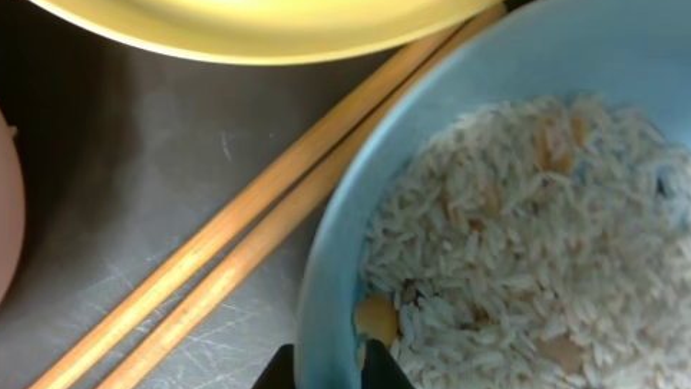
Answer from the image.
From the camera, the point at (250, 339) is more distant than the point at (268, 56) by 1 inch.
Looking through the camera, the point at (311, 236) is about 5 inches away.
The direct distance between the point at (288, 322) and the point at (621, 187) works out to 3 inches.
